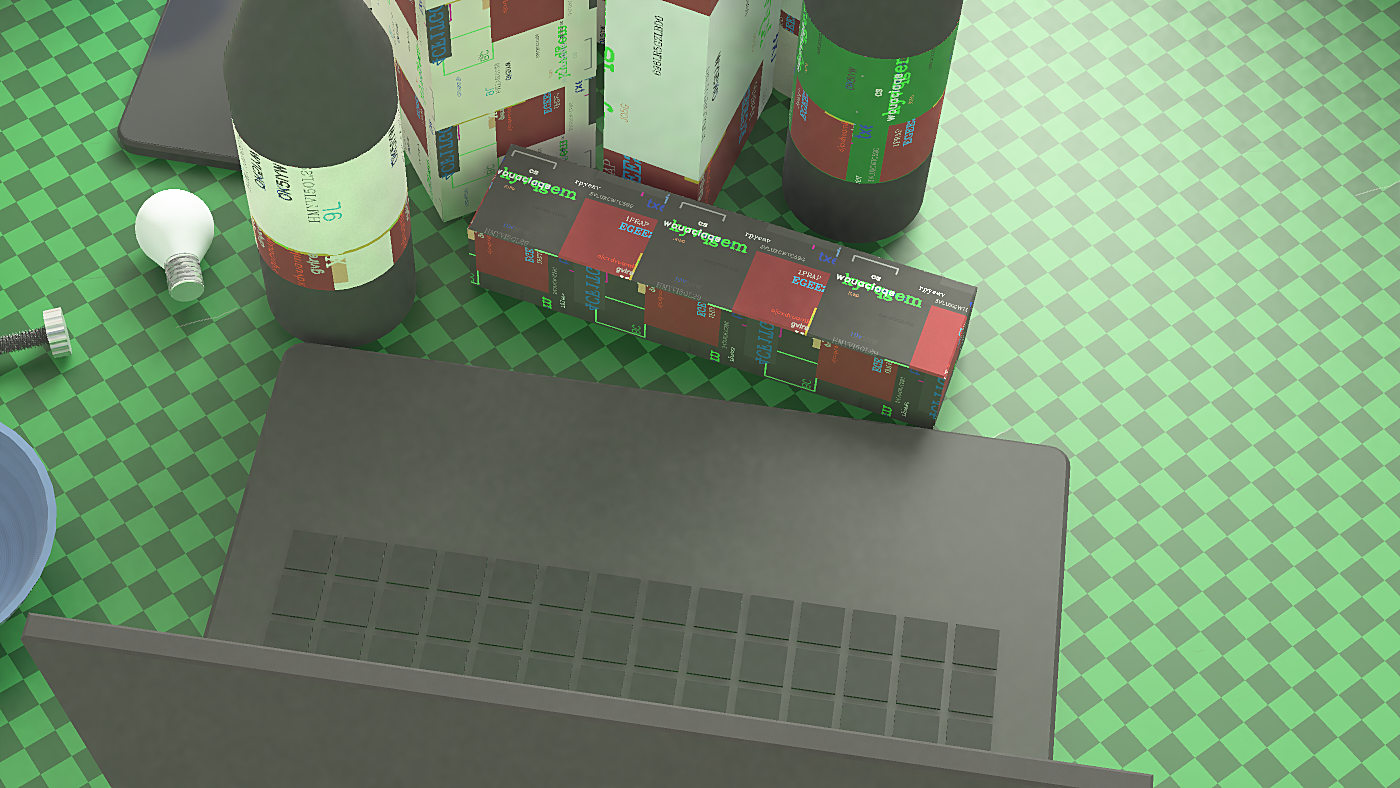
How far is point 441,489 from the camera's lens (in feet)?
2.887

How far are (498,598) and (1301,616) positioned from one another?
0.301 meters

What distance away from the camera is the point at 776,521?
0.879m

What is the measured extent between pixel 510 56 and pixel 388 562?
199 mm

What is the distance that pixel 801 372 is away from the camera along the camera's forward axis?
915 millimetres

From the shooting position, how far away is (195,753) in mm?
704

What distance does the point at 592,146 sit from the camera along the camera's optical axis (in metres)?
0.967

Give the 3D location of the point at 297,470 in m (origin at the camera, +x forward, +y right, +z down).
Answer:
(0.882, -0.152, 0.029)

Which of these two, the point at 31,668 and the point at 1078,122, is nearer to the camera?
the point at 31,668

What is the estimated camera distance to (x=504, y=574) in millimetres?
860

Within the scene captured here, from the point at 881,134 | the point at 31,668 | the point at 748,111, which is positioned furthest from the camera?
the point at 748,111

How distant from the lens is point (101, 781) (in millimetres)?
824

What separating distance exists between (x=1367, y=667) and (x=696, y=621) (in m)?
0.251

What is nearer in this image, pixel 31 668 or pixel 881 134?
pixel 31 668

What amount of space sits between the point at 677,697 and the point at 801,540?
8.0cm

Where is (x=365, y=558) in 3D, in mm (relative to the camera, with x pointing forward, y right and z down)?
(861, -123, 61)

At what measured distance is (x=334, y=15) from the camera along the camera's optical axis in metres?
0.791
